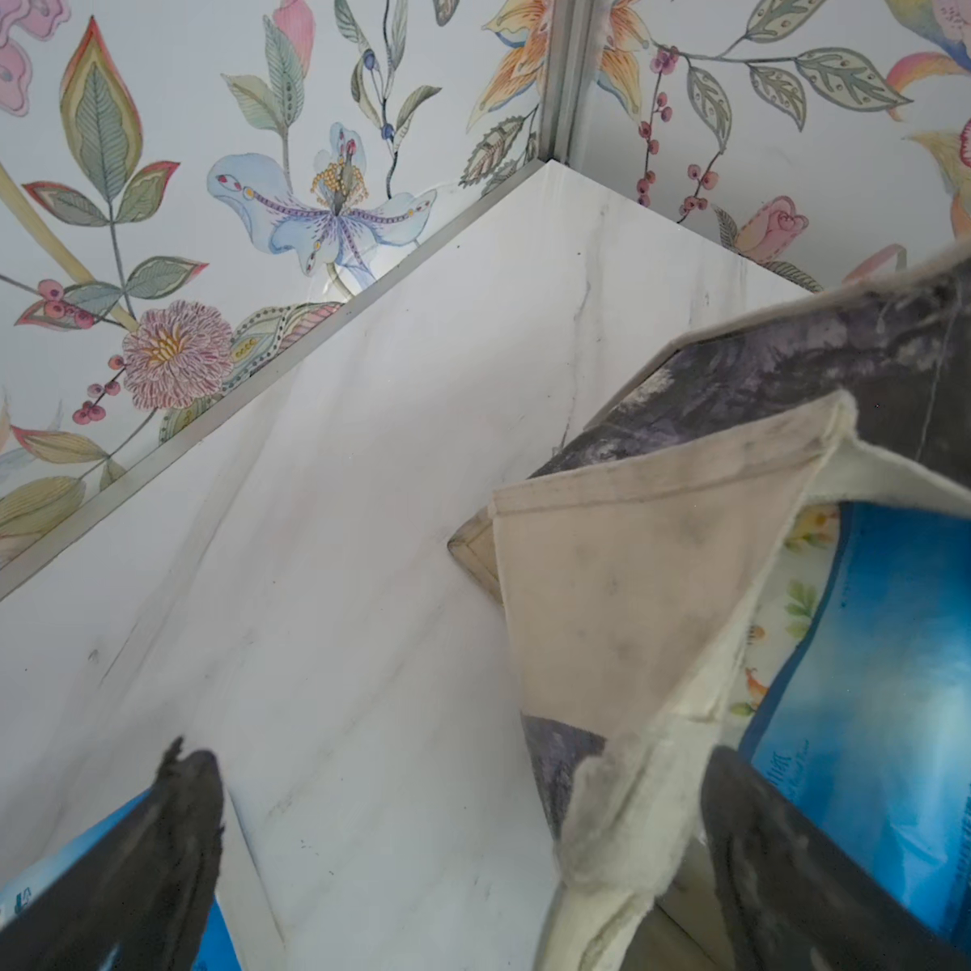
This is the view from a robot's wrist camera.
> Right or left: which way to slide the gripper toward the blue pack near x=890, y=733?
right
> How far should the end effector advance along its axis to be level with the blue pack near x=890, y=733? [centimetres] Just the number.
4.7
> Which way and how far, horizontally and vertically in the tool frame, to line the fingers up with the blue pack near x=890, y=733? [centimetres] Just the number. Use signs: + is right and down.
(12.3, 4.6)
